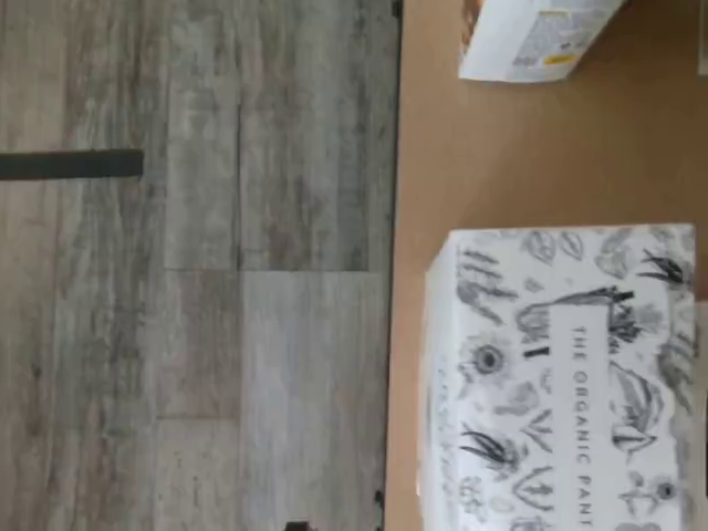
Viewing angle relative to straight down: 6°
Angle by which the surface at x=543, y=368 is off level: 7°
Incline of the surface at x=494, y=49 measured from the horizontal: 88°
